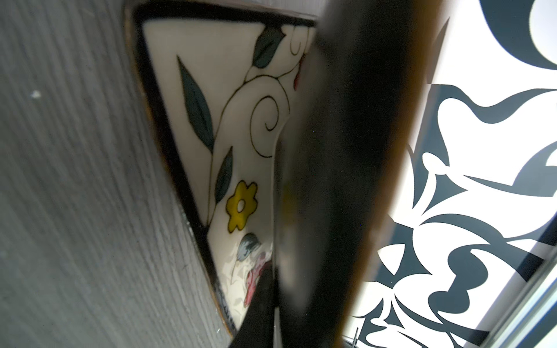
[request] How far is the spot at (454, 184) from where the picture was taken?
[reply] ~430 mm.
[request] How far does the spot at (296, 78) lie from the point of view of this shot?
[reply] ~152 mm.
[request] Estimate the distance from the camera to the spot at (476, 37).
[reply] ~338 mm.
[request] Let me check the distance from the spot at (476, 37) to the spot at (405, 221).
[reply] ~390 mm.
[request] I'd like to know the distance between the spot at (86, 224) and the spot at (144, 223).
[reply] ~24 mm.
